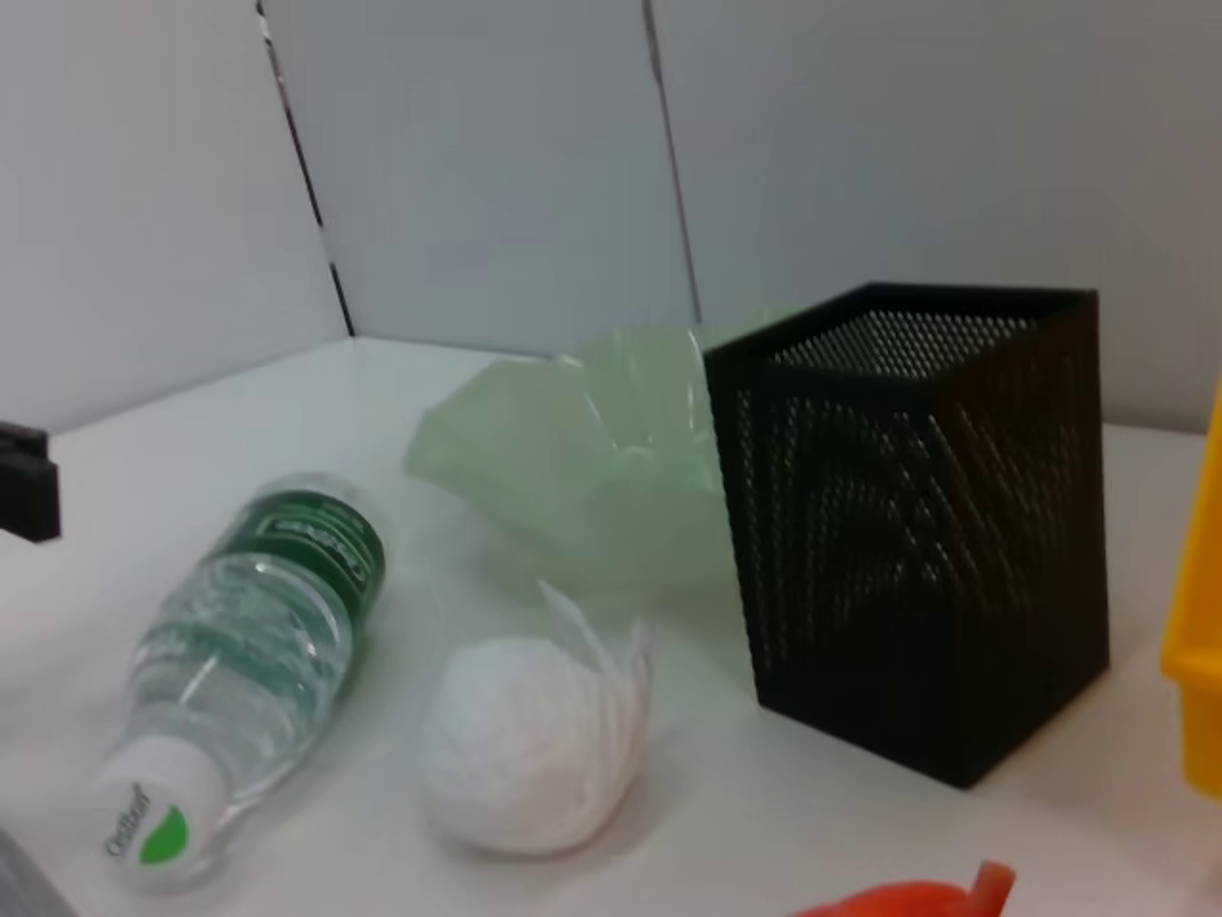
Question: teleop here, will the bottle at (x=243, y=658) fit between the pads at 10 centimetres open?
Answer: Yes.

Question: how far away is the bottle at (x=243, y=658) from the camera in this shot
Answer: Around 33.4 centimetres.

